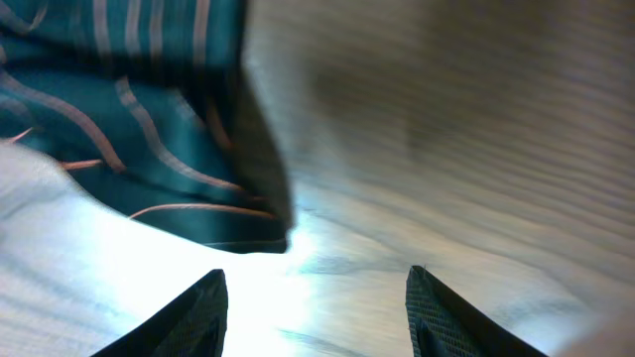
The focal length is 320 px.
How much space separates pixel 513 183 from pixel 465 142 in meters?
0.030

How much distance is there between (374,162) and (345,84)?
3.4 centimetres

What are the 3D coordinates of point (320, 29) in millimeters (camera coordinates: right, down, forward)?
(2, -54, 118)

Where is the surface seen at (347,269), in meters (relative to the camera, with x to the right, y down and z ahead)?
(0.015, 0.043, 0.149)

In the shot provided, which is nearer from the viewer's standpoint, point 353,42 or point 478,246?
point 353,42

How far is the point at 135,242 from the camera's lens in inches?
5.58

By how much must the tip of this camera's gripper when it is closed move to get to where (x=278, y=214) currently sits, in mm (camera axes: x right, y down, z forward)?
(-16, -19, 45)

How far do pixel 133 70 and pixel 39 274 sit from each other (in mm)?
105

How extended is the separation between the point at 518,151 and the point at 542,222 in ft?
0.124

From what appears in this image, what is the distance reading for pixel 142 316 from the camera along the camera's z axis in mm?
154

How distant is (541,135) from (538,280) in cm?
7.2

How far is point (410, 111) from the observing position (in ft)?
0.420

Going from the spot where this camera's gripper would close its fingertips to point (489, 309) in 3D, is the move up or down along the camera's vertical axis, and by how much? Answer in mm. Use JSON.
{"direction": "down", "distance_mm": 31}

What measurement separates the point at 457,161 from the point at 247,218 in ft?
0.297

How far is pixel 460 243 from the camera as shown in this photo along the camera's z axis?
14.7 centimetres

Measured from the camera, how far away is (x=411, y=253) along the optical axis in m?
0.148

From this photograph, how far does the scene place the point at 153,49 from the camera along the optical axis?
0.117m

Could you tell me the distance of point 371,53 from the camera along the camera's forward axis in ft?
0.396

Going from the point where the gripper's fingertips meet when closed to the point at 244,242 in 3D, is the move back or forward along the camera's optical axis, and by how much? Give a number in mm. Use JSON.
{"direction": "forward", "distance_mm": 36}

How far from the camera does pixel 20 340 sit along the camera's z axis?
0.155 m

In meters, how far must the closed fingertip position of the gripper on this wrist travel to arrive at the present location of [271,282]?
0.061

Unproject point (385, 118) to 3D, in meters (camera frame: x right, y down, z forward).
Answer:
(0.028, -0.023, 0.129)

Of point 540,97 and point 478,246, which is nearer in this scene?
point 540,97

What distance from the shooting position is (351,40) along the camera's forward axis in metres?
0.119
